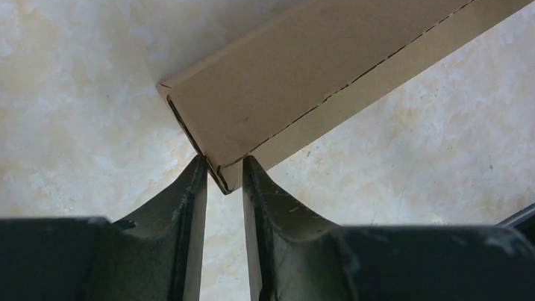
What's the approach-axis offset to the cardboard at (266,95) from the fingertips? 44 millimeters
In the left-right direction, how far is the cardboard from the fingers? Right: 23 millimeters
